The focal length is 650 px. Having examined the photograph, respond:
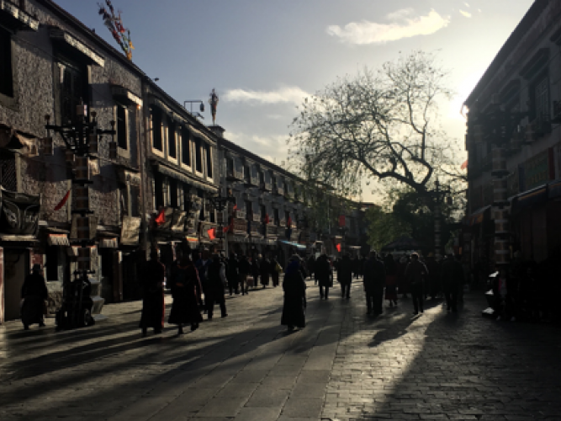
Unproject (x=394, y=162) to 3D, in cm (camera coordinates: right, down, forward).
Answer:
(546, -232, 3110)

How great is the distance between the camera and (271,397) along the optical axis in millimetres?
6437

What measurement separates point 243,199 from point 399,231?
22.1m

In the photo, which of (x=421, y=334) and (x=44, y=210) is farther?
(x=44, y=210)

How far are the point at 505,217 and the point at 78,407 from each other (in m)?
12.1

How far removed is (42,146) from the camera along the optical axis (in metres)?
19.2

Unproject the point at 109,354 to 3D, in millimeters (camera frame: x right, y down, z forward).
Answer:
(-2628, 2207, 9945)

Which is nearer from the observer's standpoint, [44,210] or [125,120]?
[44,210]

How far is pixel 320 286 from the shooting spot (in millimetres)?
22364

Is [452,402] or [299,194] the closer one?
[452,402]

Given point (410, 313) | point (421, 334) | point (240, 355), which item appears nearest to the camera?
point (240, 355)

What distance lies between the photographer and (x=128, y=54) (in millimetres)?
28213

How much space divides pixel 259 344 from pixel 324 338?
4.31 feet

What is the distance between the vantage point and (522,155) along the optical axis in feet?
74.9

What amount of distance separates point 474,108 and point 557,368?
952 inches

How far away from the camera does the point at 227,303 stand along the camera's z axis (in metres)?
21.8

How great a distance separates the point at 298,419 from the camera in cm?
547

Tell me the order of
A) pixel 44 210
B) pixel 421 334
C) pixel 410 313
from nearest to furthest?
1. pixel 421 334
2. pixel 410 313
3. pixel 44 210

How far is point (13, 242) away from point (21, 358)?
8115 mm

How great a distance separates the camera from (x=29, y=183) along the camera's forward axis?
18602 mm

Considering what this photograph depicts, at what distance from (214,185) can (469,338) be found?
28.7 m

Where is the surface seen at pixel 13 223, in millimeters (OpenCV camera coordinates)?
(-7053, 345, 17087)

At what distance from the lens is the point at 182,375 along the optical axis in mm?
7844
